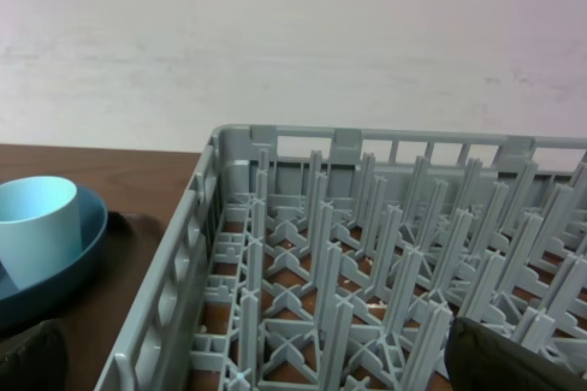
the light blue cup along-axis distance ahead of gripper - 7.1 inches.
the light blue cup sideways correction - Left by 6.5 inches.
